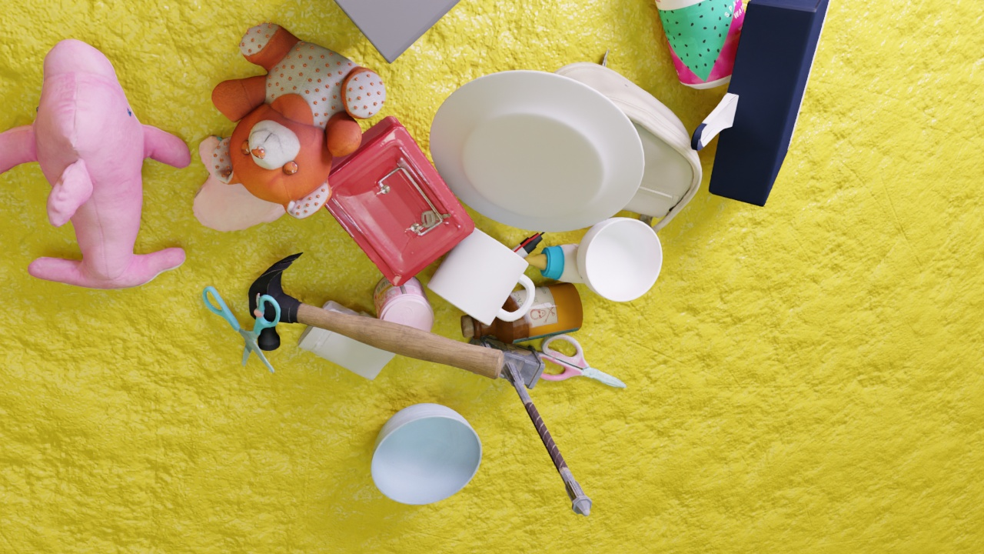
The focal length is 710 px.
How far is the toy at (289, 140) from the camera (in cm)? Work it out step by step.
Edge pixels: (320, 45), (220, 231)
Physical size across the line of sight: about 21.5 cm
Size in the image = sqrt((320 - 220)^2 + (231 - 45)^2) = 211 px
Distance from the camera = focal length * physical size / size in the image = 710 * 21.5 / 211 = 72.3 cm
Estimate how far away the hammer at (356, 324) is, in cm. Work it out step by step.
Edge pixels: (261, 330), (503, 359)
Physical size across the line of sight: about 28.2 cm
Size in the image = sqrt((503 - 261)^2 + (359 - 330)^2) = 244 px
Distance from the camera = focal length * physical size / size in the image = 710 * 28.2 / 244 = 82.1 cm
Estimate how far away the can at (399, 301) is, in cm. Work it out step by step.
Edge pixels: (374, 306), (431, 306)
Physical size across the line of sight: about 7.0 cm
Size in the image = 431 - 374 = 57 px
Distance from the camera = focal length * physical size / size in the image = 710 * 7.0 / 57 = 87.2 cm
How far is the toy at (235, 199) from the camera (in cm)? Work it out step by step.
Edge pixels: (201, 141), (276, 220)
Physical size across the line of sight: about 11.9 cm
Size in the image = sqrt((276 - 201)^2 + (220 - 141)^2) = 109 px
Distance from the camera = focal length * physical size / size in the image = 710 * 11.9 / 109 = 77.5 cm
